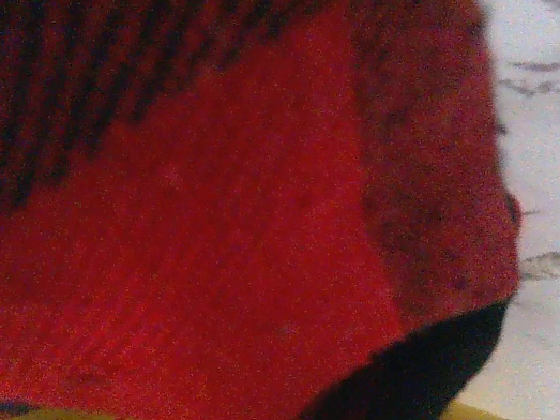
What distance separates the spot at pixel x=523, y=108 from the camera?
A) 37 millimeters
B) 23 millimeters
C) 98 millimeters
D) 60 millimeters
D
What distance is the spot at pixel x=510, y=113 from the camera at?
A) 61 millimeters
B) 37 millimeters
A
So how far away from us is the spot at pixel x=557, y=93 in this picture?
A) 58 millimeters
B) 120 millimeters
A
